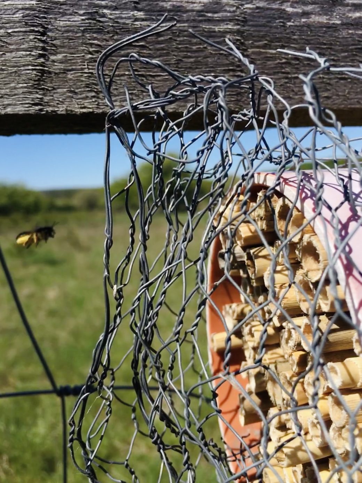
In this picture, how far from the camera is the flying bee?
8.6 inches from the camera.
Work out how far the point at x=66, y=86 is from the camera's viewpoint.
Close to 6.7 inches.
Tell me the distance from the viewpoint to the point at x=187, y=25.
That's 6.8 inches.
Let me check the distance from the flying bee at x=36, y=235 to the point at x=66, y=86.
Roughly 2.5 inches.
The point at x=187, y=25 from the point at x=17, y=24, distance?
That's roughly 1.6 inches.
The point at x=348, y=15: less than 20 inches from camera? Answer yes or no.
yes
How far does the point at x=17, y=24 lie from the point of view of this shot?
Estimated at 6.6 inches.
